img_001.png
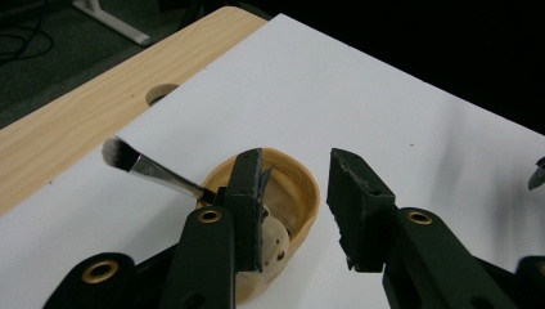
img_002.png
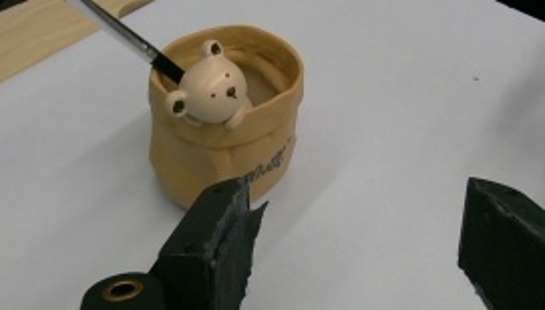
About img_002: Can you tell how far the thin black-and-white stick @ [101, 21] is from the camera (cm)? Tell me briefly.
Estimated at 20 cm.
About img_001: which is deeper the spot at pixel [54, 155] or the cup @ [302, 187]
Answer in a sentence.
I think the spot at pixel [54, 155].
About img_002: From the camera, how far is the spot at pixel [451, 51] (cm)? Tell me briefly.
39 cm or so.
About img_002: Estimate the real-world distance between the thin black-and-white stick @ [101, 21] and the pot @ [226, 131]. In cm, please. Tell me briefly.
~7 cm
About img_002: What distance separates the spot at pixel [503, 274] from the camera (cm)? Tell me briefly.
8 cm, roughly.
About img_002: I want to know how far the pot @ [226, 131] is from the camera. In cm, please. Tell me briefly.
Estimated at 21 cm.
